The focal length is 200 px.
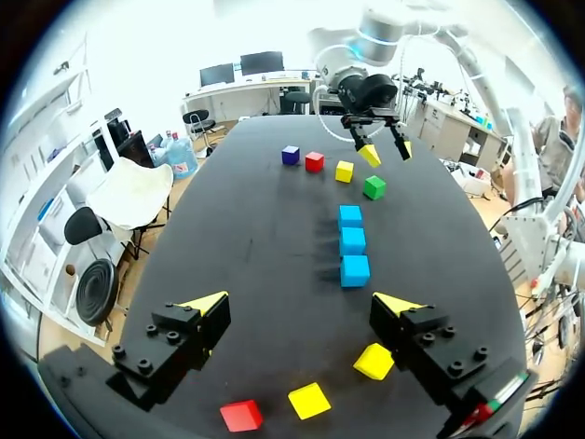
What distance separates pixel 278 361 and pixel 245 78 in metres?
3.168

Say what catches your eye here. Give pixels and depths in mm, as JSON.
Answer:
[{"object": "small purple cube", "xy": [289, 155], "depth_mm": 419}]

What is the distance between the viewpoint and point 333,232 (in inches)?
11.71

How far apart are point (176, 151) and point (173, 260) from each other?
1824mm

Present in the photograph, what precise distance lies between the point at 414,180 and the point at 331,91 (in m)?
0.273

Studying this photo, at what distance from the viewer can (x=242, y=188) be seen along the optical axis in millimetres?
384

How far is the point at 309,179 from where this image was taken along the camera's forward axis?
0.393 meters

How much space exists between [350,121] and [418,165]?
0.279 m

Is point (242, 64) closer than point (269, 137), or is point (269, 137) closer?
point (269, 137)

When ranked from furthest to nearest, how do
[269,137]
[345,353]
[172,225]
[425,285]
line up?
[269,137]
[172,225]
[425,285]
[345,353]

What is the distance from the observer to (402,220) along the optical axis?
30.7cm

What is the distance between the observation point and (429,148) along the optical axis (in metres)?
1.594

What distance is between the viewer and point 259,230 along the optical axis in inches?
12.05

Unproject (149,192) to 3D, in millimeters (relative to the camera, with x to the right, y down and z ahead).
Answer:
(-951, -185, 1043)

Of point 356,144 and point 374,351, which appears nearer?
point 374,351

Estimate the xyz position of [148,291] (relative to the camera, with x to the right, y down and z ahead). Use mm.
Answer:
(-224, 108, 228)

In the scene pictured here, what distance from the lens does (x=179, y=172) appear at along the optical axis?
1.764 metres

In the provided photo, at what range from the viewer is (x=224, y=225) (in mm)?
318
